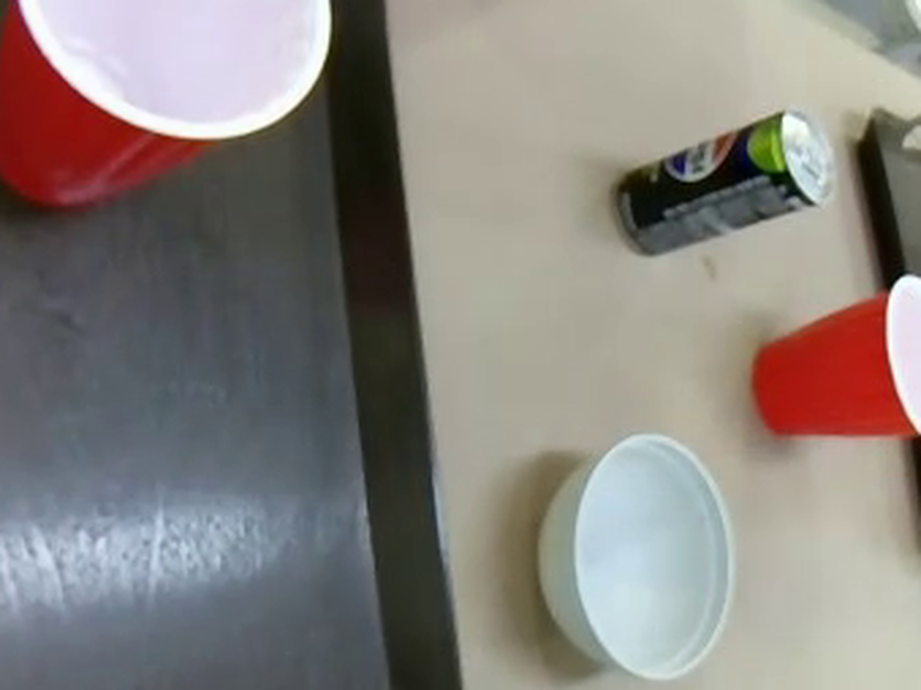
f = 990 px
Does the dark can near (726, 183) surpass 2 centimetres in width?
Answer:
Yes
Which of the tray near (50, 517) and the white bowl near (637, 558) is at the front, depth-wise?
Answer:
tray
Who's closer to the camera, the dark can near (726, 183) or the cup near (164, 28)?
Answer:
cup
